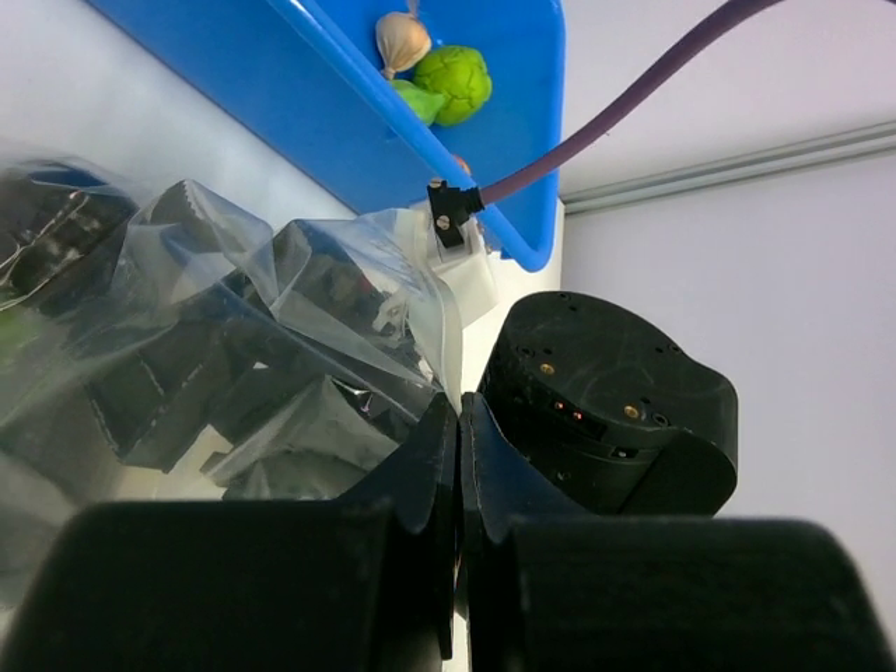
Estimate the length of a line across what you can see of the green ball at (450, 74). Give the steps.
Physical span ≈ 6.4 cm
Opposite edges: (437, 49), (473, 114)
Span in the image = √((473 - 437)² + (114 - 49)²) = 74 px
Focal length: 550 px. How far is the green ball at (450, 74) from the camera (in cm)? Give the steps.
Distance from the camera = focal length × physical span / span in the image = 550 × 6.4 / 74 = 47.6 cm
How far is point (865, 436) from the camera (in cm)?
59.8
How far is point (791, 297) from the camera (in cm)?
68.8
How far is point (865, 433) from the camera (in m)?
0.60
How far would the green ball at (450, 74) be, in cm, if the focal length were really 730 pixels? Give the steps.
Distance from the camera = focal length × physical span / span in the image = 730 × 6.4 / 74 = 63.1 cm
